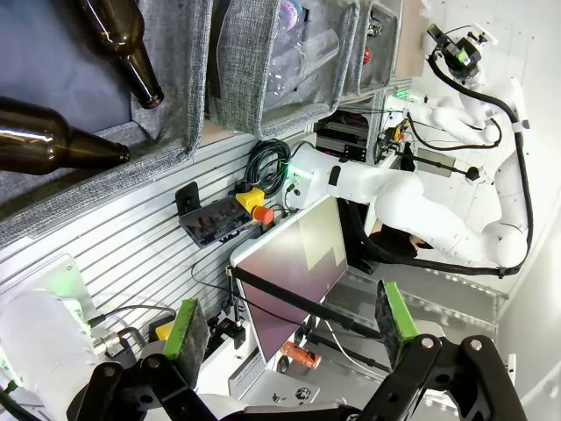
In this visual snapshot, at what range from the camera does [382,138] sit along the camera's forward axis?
1961mm

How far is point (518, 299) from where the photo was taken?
10.522ft

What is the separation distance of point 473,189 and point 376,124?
2.306 meters

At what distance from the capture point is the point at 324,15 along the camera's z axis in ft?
1.610

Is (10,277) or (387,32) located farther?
(387,32)

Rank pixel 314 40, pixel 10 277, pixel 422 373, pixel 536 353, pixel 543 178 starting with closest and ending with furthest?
pixel 422 373
pixel 10 277
pixel 314 40
pixel 536 353
pixel 543 178

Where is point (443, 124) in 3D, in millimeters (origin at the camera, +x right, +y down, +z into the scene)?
(1041, -584, 1796)

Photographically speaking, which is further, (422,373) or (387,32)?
(387,32)

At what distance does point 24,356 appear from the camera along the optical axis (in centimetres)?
27.7

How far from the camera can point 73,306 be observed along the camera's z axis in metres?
0.418

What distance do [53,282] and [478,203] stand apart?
4062 mm

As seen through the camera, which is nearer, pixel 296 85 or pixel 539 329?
pixel 296 85

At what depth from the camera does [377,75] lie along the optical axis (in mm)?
830

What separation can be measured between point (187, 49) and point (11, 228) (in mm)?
225

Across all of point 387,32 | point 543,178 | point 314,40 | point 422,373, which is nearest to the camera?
point 422,373

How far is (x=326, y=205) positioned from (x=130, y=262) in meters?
0.794

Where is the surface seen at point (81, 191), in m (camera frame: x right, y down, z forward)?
(-0.158, -0.019, 0.216)

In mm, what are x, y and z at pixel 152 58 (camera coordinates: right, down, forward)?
(-133, -162, 281)

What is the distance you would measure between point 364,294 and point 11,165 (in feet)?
13.714

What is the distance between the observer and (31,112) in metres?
0.176

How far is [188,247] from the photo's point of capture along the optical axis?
0.679 metres

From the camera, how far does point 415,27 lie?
5.543ft

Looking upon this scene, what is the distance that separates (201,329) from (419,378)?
89 mm
